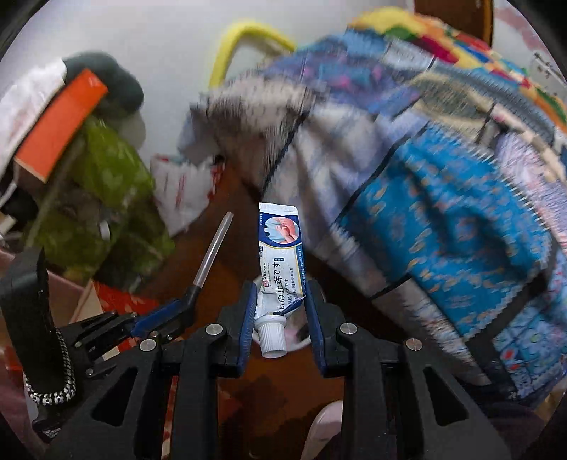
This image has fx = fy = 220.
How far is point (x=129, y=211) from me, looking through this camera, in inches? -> 20.1 in
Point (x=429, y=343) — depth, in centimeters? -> 22.1 cm
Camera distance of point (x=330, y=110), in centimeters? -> 22.9 cm
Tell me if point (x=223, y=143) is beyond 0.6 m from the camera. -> no
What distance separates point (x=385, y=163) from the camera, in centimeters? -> 22.2 cm
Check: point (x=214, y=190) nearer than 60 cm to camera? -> no
